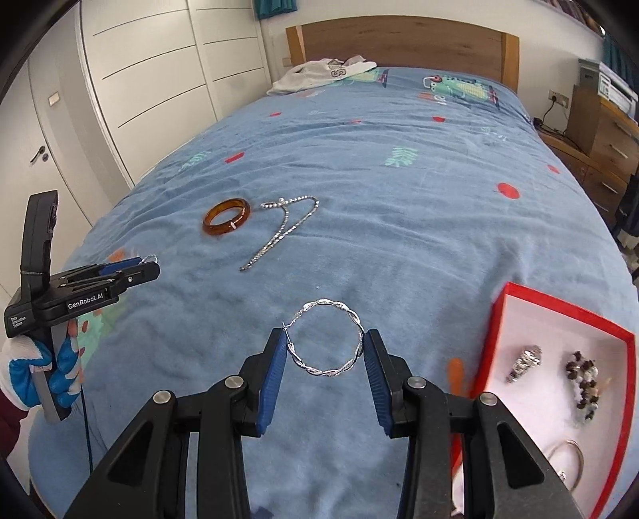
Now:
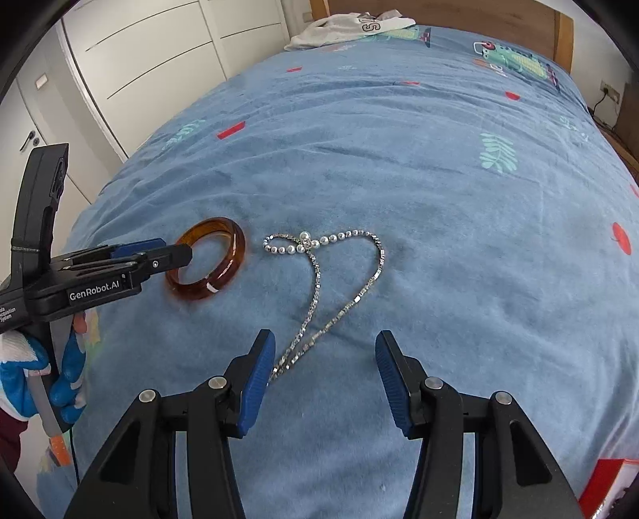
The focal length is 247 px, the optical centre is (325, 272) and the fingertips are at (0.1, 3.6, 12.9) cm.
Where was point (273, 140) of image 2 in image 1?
[263, 162]
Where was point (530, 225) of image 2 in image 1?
[410, 187]
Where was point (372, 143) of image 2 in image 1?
[320, 160]
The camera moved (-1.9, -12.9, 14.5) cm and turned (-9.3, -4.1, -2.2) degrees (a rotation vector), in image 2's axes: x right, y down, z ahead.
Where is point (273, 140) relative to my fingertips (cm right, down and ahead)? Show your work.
Match in image 1: (263, 162)
Lens distortion: too large to triangulate
Estimated depth ≈ 25.0 cm
Right of the camera ≈ -5.9 cm
Down from the camera ≈ -15.2 cm
Offset = (right, down, depth) − fingertips = (-5.9, -15.2, 25.0) − (0.1, 3.6, 12.9) = (-6.0, -18.8, 12.1) cm
Would the fingertips close on that exact spot? no
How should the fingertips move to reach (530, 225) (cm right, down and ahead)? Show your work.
Match in image 1: (410, 187)
Lens distortion: too large to triangulate
Estimated depth ≈ 14.7 cm
Right of the camera ≈ 16.9 cm
Down from the camera ≈ -3.9 cm
Offset = (right, down, depth) − fingertips = (16.9, -3.9, 14.7) − (0.1, 3.6, 12.9) = (16.8, -7.5, 1.8) cm
Would the fingertips close on that exact spot? no
